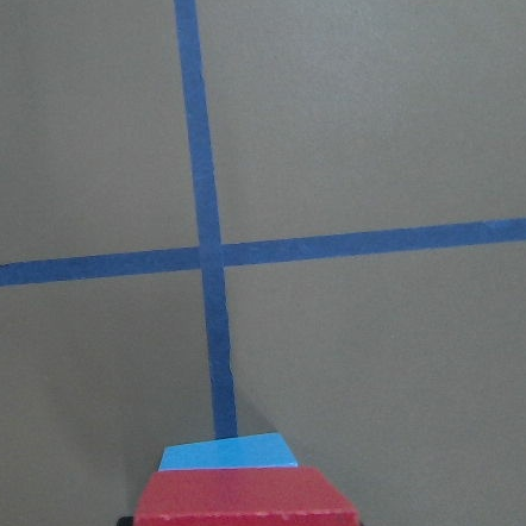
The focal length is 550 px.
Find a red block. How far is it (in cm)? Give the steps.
Pixel: (230, 499)
Opposite edges: (141, 498), (345, 498)
Size in pixels = 345 - 141 = 204 px
Physical size ≈ 5.2 cm
Distance = focal length * physical size / size in pixels = 550 * 5.2 / 204 = 14.0 cm
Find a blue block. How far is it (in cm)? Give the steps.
Pixel: (188, 458)
Opposite edges: (163, 453), (289, 449)
Size in pixels = sqrt((289 - 163)^2 + (453 - 449)^2) = 126 px
Physical size ≈ 5.2 cm
Distance = focal length * physical size / size in pixels = 550 * 5.2 / 126 = 22.7 cm
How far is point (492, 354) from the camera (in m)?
0.236
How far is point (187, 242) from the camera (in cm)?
24.4
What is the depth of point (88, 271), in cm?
24.4
